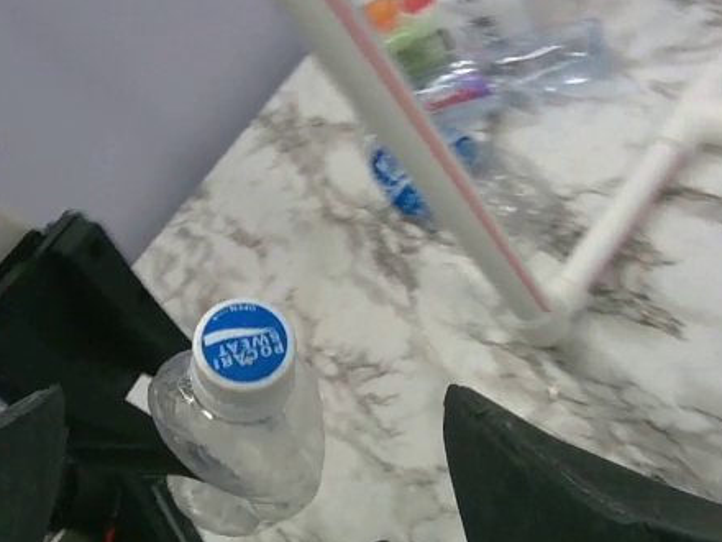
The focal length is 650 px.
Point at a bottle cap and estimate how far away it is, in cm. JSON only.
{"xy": [242, 370], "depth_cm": 17.9}
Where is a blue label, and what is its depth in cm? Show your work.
Position in the image: (245, 335)
Endpoints: (203, 337), (286, 349)
Apparent span = √((286 − 203)² + (349 − 337)²) = 84 px
True span ≈ 2.4 cm
Distance from the camera = focal length × true span / apparent span = 650 × 2.4 / 84 = 18.6 cm
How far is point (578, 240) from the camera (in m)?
0.491
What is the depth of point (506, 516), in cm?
10.7
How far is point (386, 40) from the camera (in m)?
0.604
